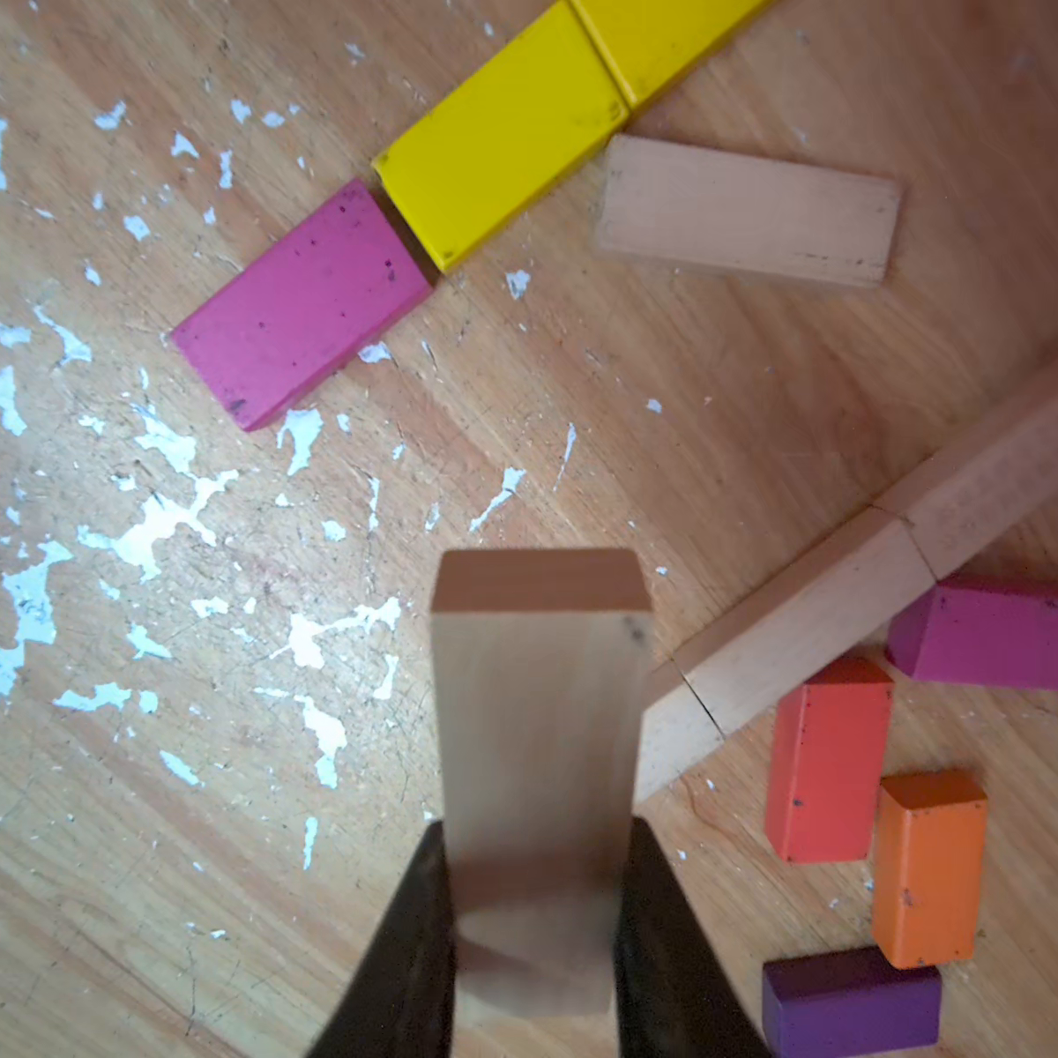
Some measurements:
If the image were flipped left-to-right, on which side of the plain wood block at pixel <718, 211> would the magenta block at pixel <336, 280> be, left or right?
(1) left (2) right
2
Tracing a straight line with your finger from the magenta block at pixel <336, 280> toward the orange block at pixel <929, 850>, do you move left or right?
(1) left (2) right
2
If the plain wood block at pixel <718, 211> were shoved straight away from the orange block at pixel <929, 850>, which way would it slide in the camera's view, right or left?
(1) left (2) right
1
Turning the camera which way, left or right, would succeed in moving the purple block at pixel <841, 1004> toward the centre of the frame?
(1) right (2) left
1
